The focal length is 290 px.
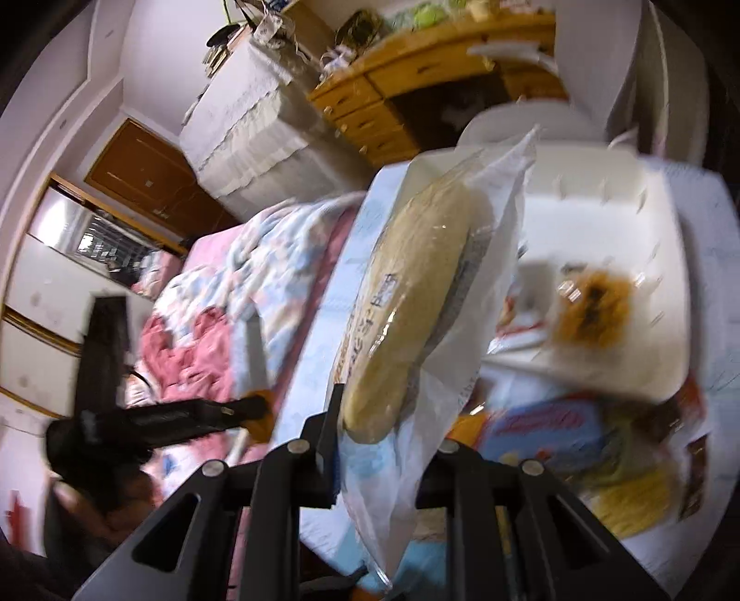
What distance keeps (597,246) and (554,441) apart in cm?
22.2

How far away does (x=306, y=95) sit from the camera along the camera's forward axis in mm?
1072

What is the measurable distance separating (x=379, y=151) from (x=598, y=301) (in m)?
1.353

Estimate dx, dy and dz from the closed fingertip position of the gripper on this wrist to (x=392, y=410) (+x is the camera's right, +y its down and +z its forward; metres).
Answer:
(0.005, -0.009, -0.048)

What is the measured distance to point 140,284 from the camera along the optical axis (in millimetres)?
3142

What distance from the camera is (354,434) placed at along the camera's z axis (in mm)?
84

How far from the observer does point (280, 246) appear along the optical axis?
0.869 m

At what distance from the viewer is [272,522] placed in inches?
1.90

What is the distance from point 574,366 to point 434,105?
1498mm

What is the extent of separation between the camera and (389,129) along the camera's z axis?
108.4 centimetres

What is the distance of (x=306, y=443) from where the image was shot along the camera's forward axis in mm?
81

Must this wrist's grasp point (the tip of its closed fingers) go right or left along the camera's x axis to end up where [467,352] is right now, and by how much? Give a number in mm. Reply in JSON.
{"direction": "right", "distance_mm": 27}

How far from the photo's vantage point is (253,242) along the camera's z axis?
3.290ft

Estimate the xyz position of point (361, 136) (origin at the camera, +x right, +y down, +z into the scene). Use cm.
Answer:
(-4.8, -89.4, 118.1)

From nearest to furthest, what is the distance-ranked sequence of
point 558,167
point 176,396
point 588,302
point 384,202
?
1. point 588,302
2. point 558,167
3. point 384,202
4. point 176,396

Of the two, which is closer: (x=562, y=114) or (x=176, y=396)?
(x=562, y=114)

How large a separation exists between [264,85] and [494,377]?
155.6cm

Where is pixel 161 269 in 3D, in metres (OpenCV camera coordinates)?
(-2.474, -0.581, 2.638)

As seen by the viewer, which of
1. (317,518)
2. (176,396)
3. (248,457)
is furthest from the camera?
(176,396)

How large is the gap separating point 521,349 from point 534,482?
0.686 ft

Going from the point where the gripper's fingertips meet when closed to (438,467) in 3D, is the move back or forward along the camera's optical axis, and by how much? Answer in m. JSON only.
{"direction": "back", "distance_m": 0.054}

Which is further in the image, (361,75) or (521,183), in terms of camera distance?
(361,75)

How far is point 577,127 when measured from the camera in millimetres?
266

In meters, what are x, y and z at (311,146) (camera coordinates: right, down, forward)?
(-0.306, -0.875, 1.225)

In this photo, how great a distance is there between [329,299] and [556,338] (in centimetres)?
34.7

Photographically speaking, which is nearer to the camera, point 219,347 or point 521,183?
point 521,183

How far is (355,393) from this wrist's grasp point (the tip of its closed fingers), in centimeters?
4.8
